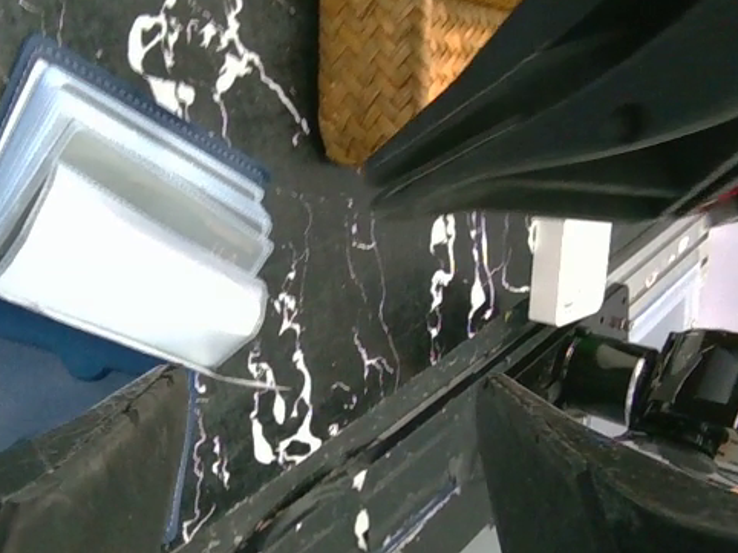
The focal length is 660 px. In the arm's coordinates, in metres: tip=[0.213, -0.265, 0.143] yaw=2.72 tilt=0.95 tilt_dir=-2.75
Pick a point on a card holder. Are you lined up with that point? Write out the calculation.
Card holder: pixel (103, 259)
Where the gripper would land, going straight down: (114, 303)
Gap right in the picture ≈ -0.005 m
Gap up in the picture ≈ 0.016 m
Picture right, in the arm's axes = (cos(yaw), sin(yaw)) = (cos(2.72), sin(2.72)) = (-0.912, 0.409)
Picture up, in the arm's axes = (-sin(yaw), cos(yaw)) = (-0.409, -0.912)
Move = gap right × picture right + gap up × picture up = -0.005 × (-0.912, 0.409) + 0.016 × (-0.409, -0.912) = (-0.002, -0.017) m
Goal = tip + move = (0.213, -0.265) + (-0.002, -0.017) = (0.211, -0.282) m
Length of the move = √((-0.002)² + (-0.017)²) = 0.017 m
Lined up (within 0.02 m)? 0.017 < 0.02, so yes
